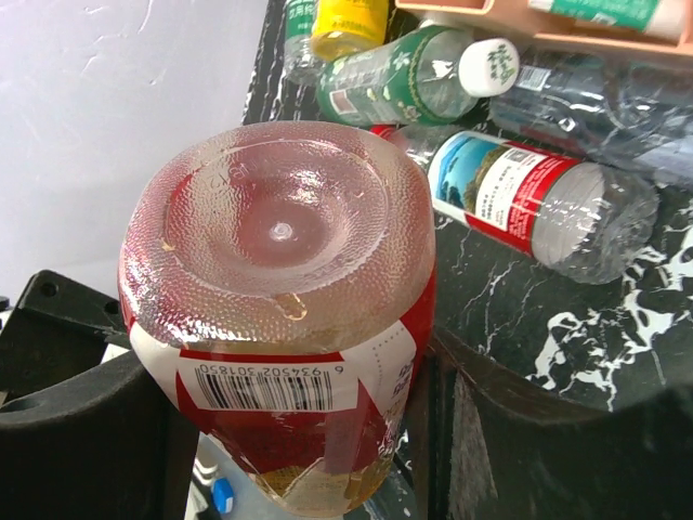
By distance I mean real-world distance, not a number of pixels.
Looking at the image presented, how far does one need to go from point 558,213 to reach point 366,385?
0.669 ft

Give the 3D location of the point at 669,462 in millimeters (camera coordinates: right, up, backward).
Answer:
(25, -15, -36)

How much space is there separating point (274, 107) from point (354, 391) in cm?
60.3

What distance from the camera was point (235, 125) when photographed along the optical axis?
74.6cm

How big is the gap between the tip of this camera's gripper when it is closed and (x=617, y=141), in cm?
19.5

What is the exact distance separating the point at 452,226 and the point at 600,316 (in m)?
0.135

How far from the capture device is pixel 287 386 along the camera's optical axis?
8.4cm

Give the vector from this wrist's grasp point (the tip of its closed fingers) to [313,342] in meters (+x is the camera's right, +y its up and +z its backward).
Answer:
(0.006, 0.005, 0.070)

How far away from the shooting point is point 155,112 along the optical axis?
2.289 feet

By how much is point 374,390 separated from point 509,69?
23.8cm

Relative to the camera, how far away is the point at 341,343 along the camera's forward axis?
0.261 ft

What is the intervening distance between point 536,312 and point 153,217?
0.297m

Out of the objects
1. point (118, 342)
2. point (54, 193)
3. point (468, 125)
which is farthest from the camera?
point (54, 193)

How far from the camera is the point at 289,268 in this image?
0.088 metres

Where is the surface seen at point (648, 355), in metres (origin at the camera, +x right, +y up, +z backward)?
(0.174, -0.055, -0.273)

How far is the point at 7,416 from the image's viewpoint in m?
0.063

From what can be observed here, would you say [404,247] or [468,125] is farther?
[468,125]

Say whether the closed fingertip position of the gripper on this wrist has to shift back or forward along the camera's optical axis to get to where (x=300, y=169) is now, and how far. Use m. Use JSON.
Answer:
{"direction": "back", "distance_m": 0.049}

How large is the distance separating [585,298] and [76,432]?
0.307 metres

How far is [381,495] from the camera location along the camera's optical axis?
465mm

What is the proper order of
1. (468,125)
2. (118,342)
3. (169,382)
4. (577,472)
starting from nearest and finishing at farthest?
1. (577,472)
2. (169,382)
3. (118,342)
4. (468,125)

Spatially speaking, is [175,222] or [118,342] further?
[118,342]

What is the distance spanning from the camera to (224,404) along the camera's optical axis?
0.088 m

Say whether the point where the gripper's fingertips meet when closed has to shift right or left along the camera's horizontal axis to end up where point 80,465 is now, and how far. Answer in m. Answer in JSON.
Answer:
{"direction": "left", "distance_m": 0.022}

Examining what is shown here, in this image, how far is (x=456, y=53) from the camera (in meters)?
0.284

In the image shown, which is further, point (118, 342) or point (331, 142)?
point (118, 342)

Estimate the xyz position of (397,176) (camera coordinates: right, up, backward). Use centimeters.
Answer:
(1.0, 1.7, -9.6)
